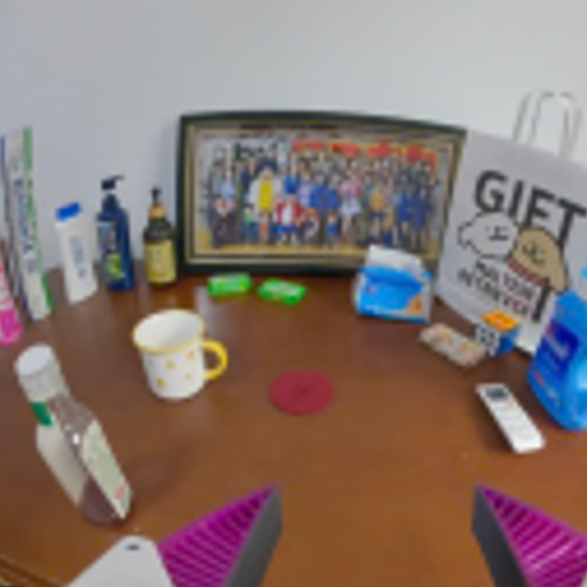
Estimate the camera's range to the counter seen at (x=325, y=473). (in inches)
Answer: roughly 16.7 in
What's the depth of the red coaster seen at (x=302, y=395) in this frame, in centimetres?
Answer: roughly 54.0 cm
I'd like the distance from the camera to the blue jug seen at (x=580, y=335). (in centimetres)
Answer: roughly 43.4 cm
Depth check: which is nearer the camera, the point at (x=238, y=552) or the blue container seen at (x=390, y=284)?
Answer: the point at (x=238, y=552)
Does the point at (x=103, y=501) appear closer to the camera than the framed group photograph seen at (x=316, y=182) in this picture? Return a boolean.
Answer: true
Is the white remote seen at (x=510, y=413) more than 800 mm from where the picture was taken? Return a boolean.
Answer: false
